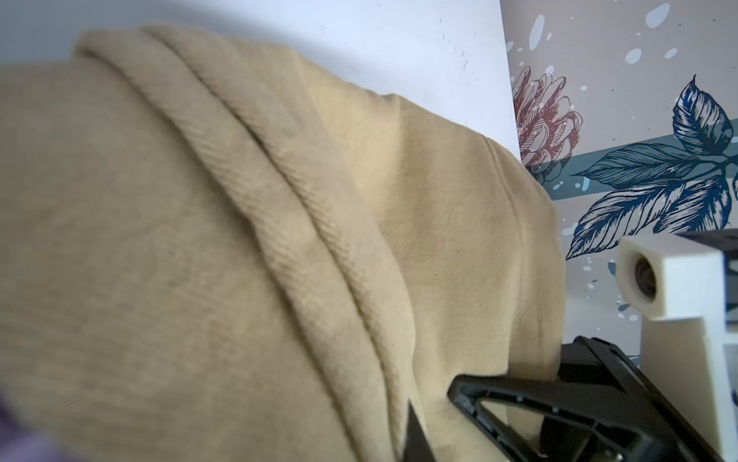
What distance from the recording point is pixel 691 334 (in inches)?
4.59

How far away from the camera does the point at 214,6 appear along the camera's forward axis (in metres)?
0.252

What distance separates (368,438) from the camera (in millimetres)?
61

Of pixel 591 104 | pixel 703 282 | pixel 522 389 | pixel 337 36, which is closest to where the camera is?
pixel 703 282

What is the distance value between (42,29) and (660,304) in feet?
1.212

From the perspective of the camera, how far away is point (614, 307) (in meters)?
0.644

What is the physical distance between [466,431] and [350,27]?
1.308 feet

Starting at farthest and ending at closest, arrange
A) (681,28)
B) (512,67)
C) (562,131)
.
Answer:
1. (512,67)
2. (562,131)
3. (681,28)

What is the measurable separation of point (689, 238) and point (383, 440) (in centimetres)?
15.9

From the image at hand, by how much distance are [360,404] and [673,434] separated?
0.153 meters

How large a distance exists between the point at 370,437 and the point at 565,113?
0.793 metres

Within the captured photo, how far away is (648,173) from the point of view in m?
0.571

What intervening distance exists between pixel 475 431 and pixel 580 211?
674mm

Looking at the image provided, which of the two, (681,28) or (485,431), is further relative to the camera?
(681,28)

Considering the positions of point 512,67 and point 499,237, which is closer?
point 499,237

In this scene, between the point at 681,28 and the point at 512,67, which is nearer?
the point at 681,28

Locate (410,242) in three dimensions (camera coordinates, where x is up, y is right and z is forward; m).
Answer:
(-0.006, 0.022, 0.157)

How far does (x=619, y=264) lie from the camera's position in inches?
5.54

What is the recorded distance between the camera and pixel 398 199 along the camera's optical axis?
0.526 ft

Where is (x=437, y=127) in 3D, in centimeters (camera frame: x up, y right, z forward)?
(5.9, 4.1, 17.4)

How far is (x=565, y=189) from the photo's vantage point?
26.62 inches

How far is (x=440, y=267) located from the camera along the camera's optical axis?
0.156m

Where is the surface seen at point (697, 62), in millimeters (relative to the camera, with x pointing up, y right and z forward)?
(272, 564, 505)
